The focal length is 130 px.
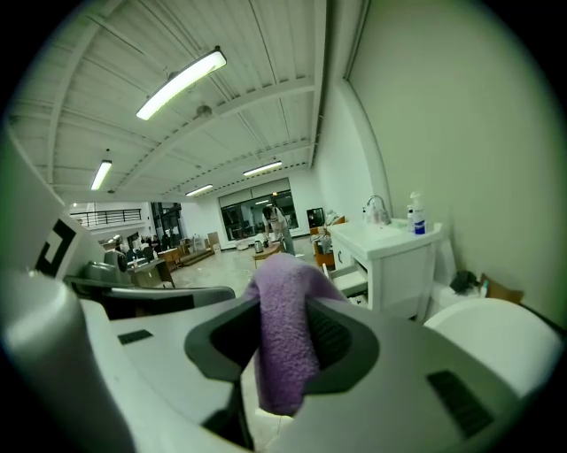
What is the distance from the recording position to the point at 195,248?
5.050 m

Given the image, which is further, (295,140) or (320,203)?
(320,203)

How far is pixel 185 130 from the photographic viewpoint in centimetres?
157.5

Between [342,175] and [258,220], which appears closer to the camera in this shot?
[342,175]

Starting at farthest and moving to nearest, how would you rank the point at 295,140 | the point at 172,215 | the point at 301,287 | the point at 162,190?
1. the point at 172,215
2. the point at 162,190
3. the point at 295,140
4. the point at 301,287

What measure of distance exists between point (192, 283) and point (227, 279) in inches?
37.49

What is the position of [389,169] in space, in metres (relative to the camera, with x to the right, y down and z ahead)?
(1.006, -0.579, 1.048)

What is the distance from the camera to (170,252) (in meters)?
3.784

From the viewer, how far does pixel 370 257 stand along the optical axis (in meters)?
0.542

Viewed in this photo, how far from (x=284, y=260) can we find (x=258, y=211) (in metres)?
4.976

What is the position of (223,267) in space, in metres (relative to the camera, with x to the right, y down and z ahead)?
(-1.698, 1.065, 3.432)

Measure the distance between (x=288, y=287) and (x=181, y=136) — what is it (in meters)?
2.751

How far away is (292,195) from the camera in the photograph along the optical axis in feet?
15.571

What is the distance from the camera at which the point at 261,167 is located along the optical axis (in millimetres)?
3571

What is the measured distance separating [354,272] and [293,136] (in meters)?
3.291

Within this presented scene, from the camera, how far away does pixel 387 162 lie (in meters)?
1.042

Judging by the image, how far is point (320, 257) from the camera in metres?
1.905

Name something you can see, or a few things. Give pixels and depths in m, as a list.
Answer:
- drawer [350,281]: 0.805 m
- cloth [284,341]: 0.068 m
